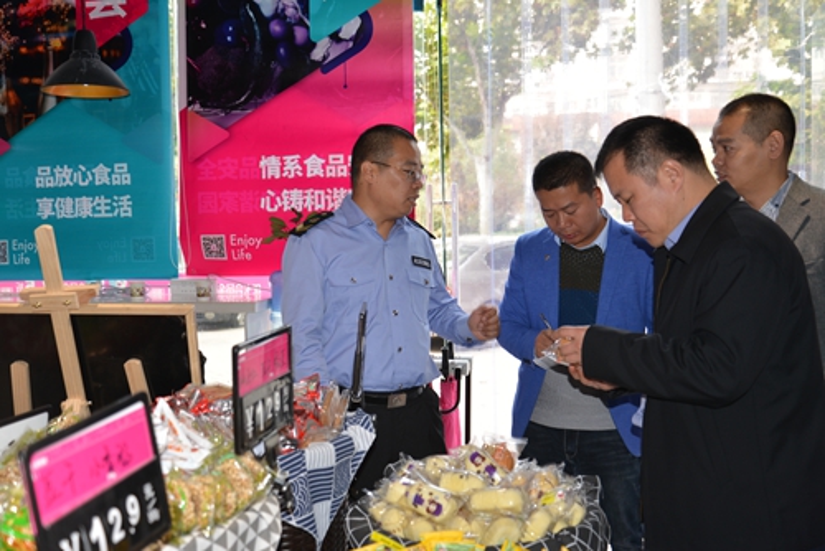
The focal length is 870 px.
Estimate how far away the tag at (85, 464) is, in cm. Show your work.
Opposite edges: (34, 493), (150, 420)
True span: about 13.3 cm
Apparent span = sqrt((150 - 34)^2 + (493 - 420)^2) = 137 px
Distance = focal length * true span / apparent span = 870 * 13.3 / 137 = 84.5 cm
